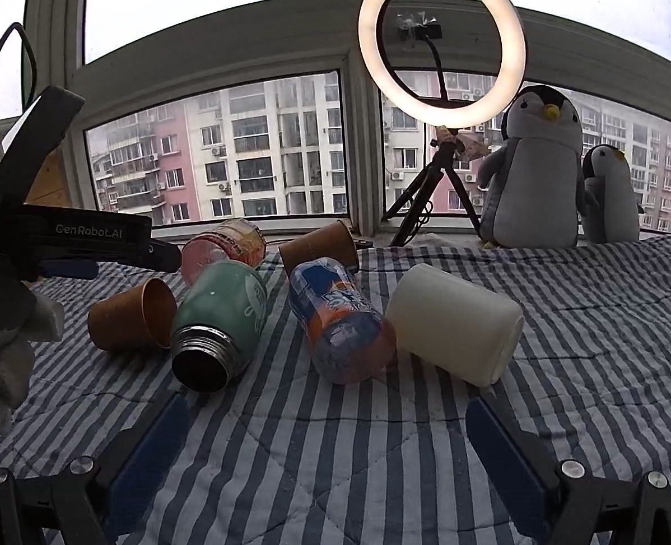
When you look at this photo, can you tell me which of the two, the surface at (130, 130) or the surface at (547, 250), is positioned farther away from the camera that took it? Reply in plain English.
It's the surface at (130, 130).
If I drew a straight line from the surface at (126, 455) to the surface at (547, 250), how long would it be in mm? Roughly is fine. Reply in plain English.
They're about 559 millimeters apart.
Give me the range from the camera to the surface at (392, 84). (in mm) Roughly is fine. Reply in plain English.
It's roughly 472 millimeters from the lens.
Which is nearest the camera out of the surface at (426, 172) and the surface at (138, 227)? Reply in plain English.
The surface at (138, 227), I think.
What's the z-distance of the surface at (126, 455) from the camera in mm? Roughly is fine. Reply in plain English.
I'd estimate 66 millimeters.
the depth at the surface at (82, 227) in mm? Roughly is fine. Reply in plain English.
The surface at (82, 227) sits about 135 millimeters away.
